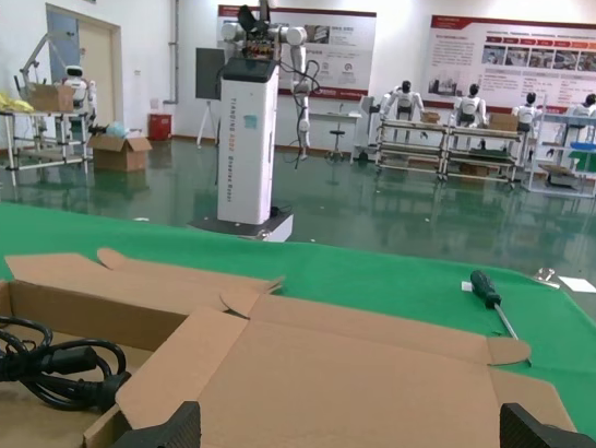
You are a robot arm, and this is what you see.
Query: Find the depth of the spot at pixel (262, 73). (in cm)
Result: 238.3 cm
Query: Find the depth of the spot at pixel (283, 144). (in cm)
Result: 643.4 cm
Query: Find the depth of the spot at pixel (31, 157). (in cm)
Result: 484.2 cm
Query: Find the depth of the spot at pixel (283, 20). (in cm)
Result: 637.2 cm
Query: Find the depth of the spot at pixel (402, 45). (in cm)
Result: 613.4 cm
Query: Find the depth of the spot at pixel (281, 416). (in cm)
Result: 33.0 cm
